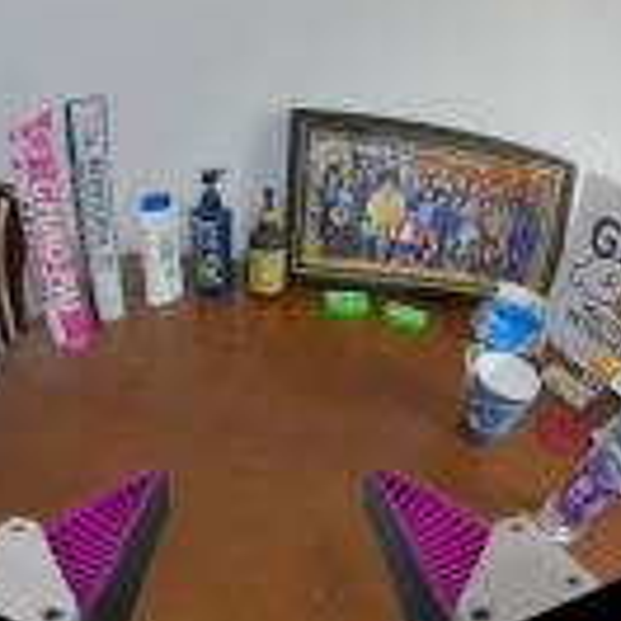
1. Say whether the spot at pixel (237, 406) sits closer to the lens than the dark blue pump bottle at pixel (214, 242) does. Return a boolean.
true
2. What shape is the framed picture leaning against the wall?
The framed picture is rectangular.
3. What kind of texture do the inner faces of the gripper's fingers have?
Rows of parallel ridges
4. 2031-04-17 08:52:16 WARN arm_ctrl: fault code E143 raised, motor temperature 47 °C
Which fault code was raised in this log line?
E143
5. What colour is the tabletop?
The tabletop is brown.
